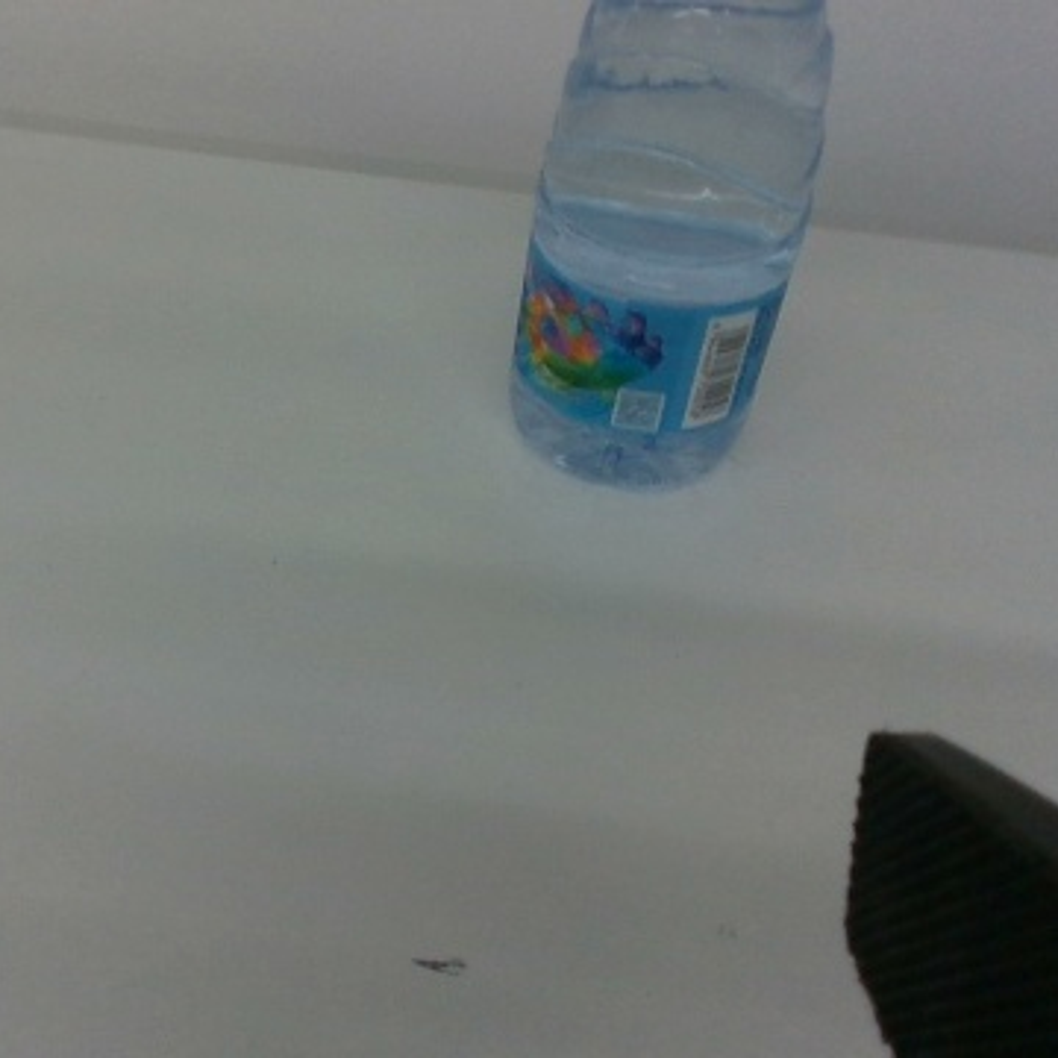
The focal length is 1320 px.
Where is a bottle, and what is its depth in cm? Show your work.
Position in the image: (674, 248)
Opposite edges: (532, 207), (795, 258)
Apparent size = √((795 - 532)² + (258 - 207)²) = 268 px
Actual size ≈ 6.8 cm
Distance from the camera = focal length × actual size / apparent size = 1320 × 6.8 / 268 = 33.5 cm
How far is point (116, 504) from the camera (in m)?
0.363
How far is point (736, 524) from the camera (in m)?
0.373
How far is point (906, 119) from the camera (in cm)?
53.1
